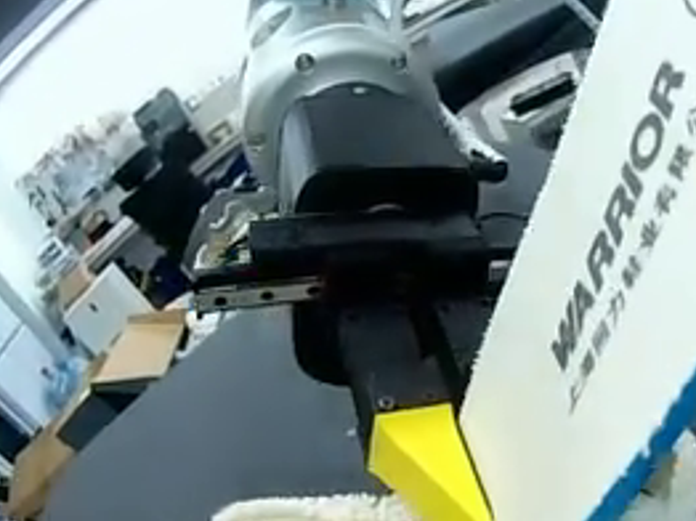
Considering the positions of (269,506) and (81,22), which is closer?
(269,506)

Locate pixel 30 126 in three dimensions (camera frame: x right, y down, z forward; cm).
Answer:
(-277.9, -127.0, 424.4)

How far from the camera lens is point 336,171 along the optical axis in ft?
0.61

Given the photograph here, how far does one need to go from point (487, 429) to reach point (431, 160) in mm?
104

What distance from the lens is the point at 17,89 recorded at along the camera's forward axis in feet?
13.50

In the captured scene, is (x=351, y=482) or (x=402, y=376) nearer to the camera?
(x=402, y=376)

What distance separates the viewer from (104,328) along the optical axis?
369.1cm

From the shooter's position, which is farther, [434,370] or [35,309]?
[35,309]

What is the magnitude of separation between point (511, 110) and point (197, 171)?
2.54 metres

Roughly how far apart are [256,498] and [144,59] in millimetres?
4692

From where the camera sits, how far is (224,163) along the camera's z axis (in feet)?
13.51

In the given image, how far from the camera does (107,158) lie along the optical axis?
444.6 cm

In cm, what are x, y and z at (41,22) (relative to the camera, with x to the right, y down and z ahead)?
(-259.6, -206.1, 387.0)

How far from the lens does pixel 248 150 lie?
0.871ft

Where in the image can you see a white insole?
[689, 144]

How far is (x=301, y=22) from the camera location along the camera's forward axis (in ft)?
0.89

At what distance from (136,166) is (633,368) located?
3552mm

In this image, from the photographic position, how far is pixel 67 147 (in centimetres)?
436.4
